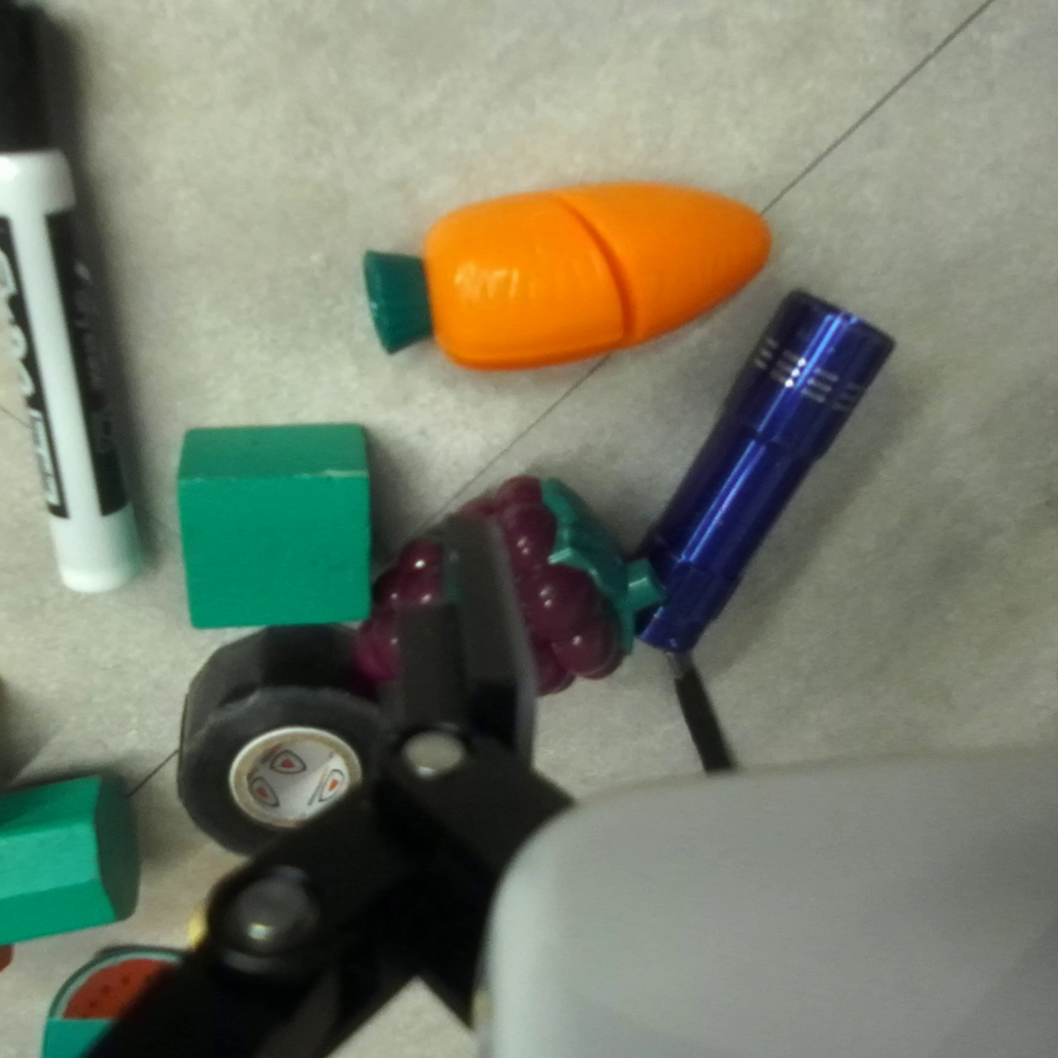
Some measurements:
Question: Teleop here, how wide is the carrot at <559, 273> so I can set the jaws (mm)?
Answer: roughly 31 mm

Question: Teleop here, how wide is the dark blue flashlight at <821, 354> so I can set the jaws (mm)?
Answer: roughly 22 mm

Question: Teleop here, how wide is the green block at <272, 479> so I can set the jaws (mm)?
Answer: roughly 39 mm

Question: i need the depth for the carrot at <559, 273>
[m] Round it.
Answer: roughly 0.19 m

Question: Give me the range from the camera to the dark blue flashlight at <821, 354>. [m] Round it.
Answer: roughly 0.22 m

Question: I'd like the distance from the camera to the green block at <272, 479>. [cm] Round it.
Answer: roughly 22 cm

